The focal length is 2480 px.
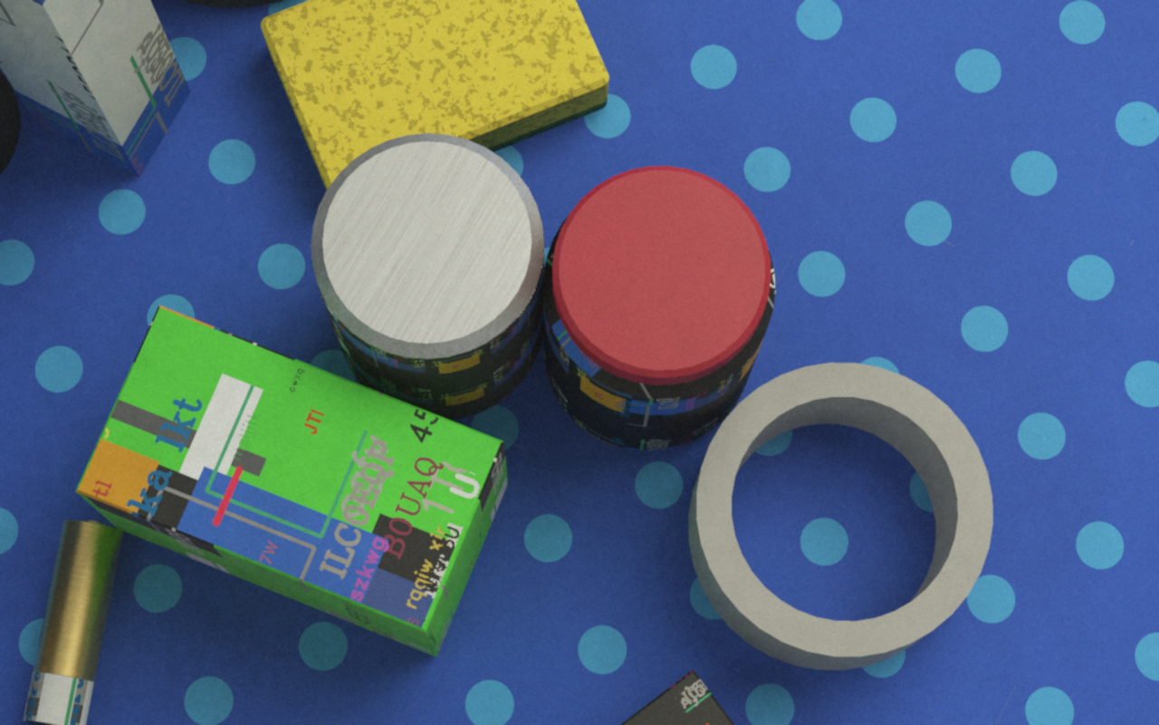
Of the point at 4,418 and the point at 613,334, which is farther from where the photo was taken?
the point at 4,418

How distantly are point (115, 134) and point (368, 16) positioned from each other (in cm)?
10.1

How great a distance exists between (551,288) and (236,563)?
0.14 meters

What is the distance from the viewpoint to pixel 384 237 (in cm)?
78.2

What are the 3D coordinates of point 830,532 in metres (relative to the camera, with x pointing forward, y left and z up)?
(0.875, -0.089, -0.060)

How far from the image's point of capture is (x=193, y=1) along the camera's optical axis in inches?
35.72

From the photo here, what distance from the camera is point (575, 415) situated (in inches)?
34.05

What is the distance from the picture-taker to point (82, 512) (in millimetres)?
873

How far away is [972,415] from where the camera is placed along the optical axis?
88.4cm

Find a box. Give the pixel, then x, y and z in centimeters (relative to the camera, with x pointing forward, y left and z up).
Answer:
[296, 479], at (79.3, 9.1, -3.8)

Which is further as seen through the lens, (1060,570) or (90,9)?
(1060,570)

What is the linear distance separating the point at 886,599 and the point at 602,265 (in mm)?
181

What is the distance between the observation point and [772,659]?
2.838ft

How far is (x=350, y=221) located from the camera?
783 millimetres

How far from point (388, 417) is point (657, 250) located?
0.340ft

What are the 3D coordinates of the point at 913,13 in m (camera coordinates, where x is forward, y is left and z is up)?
(0.917, -0.124, 0.129)

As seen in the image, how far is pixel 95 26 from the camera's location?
0.78 metres
